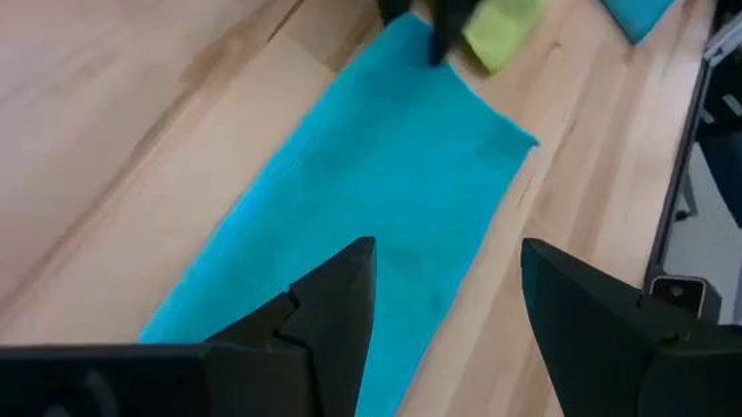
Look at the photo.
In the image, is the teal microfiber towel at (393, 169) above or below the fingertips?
In the image, the teal microfiber towel at (393, 169) is above the fingertips.
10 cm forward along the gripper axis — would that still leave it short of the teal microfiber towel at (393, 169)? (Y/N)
Y
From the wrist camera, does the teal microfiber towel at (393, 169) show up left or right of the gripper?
Easy: left.
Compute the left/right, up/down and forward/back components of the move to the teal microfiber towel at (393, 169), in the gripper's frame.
It's 2.2 cm to the left, 3.5 cm down and 17.3 cm forward.
